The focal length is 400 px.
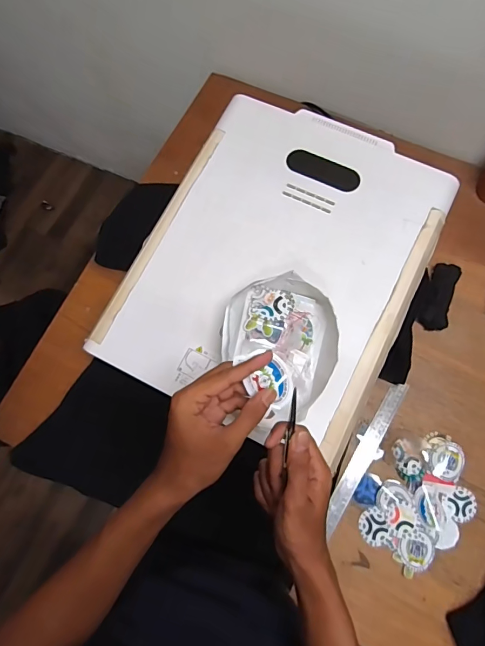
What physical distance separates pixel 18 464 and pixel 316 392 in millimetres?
520

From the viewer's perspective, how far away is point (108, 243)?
80.5 cm

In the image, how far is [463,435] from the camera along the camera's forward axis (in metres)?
0.693

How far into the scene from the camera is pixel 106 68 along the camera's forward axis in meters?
1.684

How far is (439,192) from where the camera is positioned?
0.617 meters

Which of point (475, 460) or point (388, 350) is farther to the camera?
point (475, 460)

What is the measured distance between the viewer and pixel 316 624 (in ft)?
1.205

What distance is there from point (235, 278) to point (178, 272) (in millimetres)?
89

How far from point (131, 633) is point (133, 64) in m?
1.940

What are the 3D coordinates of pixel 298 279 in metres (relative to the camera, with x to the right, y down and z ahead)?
(0.078, -0.060, 0.551)

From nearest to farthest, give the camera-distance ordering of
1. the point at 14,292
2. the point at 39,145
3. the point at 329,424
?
the point at 329,424
the point at 14,292
the point at 39,145

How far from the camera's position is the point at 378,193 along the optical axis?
2.047ft

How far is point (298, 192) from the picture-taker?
2.084 ft

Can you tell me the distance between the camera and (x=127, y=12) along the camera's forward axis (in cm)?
157.7

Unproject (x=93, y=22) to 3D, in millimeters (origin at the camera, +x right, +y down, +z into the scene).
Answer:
(-587, -1183, 1570)

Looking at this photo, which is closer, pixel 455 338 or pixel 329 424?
pixel 329 424

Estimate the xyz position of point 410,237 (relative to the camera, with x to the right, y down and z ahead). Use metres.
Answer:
(0.254, -0.129, 0.604)

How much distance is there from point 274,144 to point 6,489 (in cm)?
149.2

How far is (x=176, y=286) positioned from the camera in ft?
1.999

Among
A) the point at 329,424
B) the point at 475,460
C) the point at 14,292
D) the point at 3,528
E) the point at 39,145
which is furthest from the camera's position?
the point at 39,145

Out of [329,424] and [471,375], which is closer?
[329,424]

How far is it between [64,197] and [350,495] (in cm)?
170.6

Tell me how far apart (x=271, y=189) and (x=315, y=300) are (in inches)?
7.80
